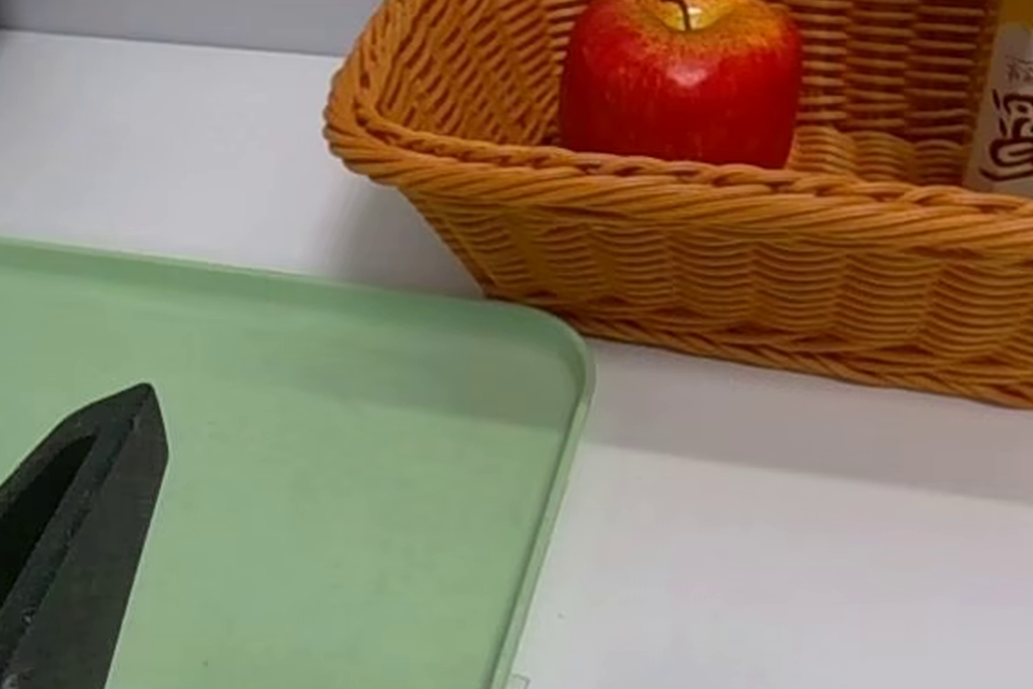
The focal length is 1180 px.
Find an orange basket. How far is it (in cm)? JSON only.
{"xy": [838, 268], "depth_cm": 32.7}
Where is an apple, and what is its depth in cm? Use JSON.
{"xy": [686, 51], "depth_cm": 35.9}
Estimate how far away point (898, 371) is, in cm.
37.4
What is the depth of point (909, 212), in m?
0.29
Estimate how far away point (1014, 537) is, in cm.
34.1
